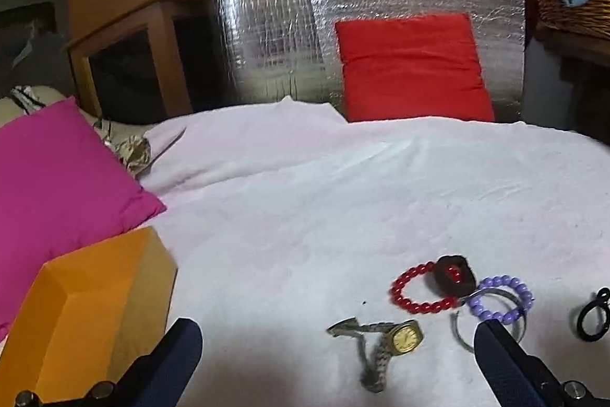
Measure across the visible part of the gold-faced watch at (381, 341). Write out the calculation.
Real span ≈ 5.1 cm
Opposite edges: (360, 356), (415, 320)
Span in pixels = √((415 - 360)² + (356 - 320)²) = 66 px
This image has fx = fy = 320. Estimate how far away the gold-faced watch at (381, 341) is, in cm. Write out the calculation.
Depth = focal length × real span / span in pixels = 320 × 5.1 / 66 = 24.7 cm
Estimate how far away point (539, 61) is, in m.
0.814
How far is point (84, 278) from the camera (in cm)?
31.7
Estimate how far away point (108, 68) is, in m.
0.740
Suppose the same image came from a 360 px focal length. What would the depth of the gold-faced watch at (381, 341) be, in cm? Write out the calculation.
Depth = focal length × real span / span in pixels = 360 × 5.1 / 66 = 27.8 cm
